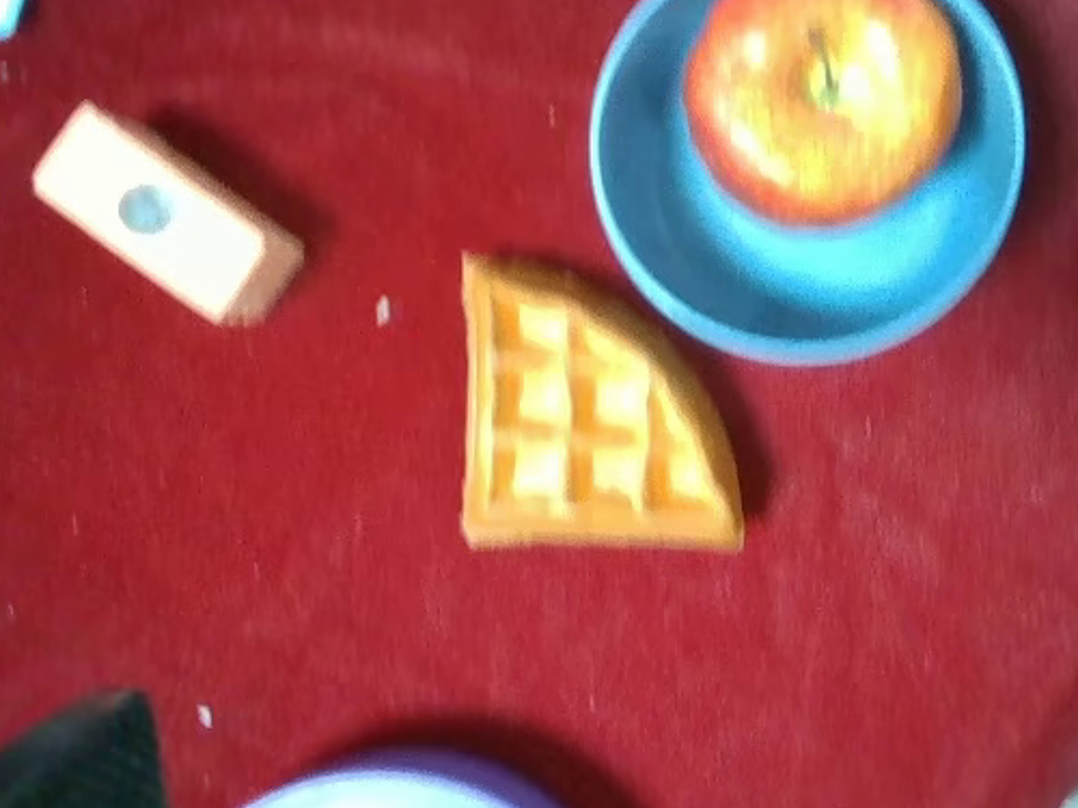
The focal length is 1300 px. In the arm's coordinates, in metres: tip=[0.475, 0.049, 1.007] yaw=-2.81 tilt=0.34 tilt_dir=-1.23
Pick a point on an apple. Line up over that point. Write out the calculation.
Apple: pixel (822, 95)
Going straight down, the gripper lands at: (688, 498)
Gap right in the picture ≈ 0.036 m
Gap up in the picture ≈ 0.106 m
Picture right, in the arm's axes = (cos(yaw), sin(yaw)) = (cos(-2.81), sin(-2.81)) = (-0.946, -0.326)
Picture up, in the arm's axes = (-sin(yaw), cos(yaw)) = (0.326, -0.946)
Move = gap right * picture right + gap up * picture up = 0.036 * (-0.946, -0.326) + 0.106 * (0.326, -0.946) = (0.001, -0.112) m
New position = tip + move = (0.475, 0.049) + (0.001, -0.112) = (0.476, -0.063) m
Distance to move = sqrt(0.001^2 + (-0.112)^2) = 0.112 m
Lined up to begin with (within 0.02 m)? 0.112 >= 0.02, so no
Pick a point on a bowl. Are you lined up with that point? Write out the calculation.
Bowl: pixel (770, 291)
Going straight down, the gripper lands at: (688, 498)
Gap right in the picture ≈ 0.026 m
Gap up in the picture ≈ 0.061 m
Picture right, in the arm's axes = (cos(yaw), sin(yaw)) = (cos(-2.81), sin(-2.81)) = (-0.946, -0.326)
Picture up, in the arm's axes = (-sin(yaw), cos(yaw)) = (0.326, -0.946)
Move = gap right * picture right + gap up * picture up = 0.026 * (-0.946, -0.326) + 0.061 * (0.326, -0.946) = (-0.005, -0.066) m
New position = tip + move = (0.475, 0.049) + (-0.005, -0.066) = (0.470, -0.017) m
Distance to move = sqrt((-0.005)^2 + (-0.066)^2) = 0.066 m
Lined up (within 0.02 m)? 0.066 >= 0.02, so no
